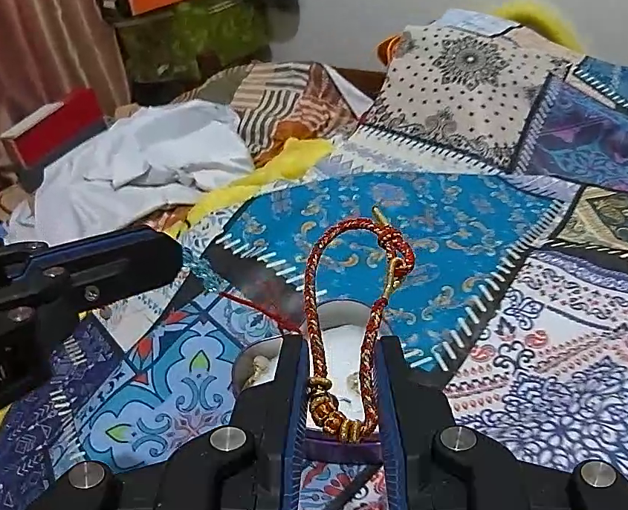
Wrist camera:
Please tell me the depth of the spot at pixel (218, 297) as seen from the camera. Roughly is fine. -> 0.33 metres
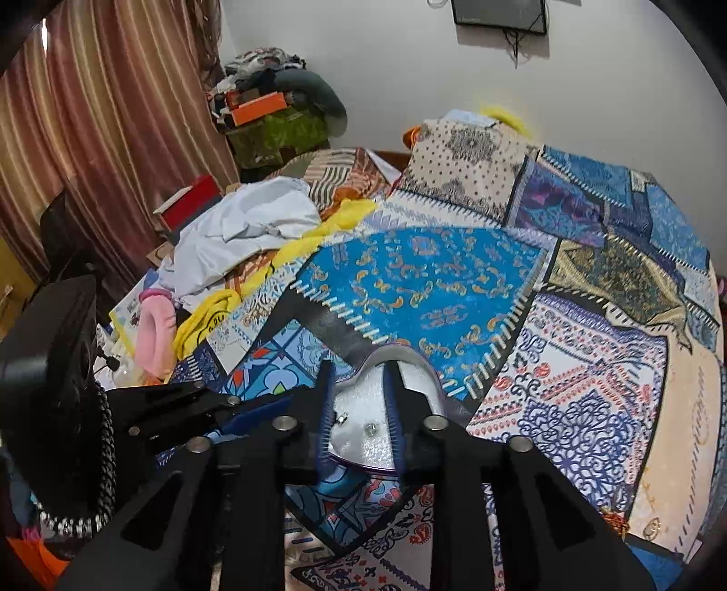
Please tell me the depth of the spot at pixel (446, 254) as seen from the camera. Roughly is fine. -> 0.30 metres
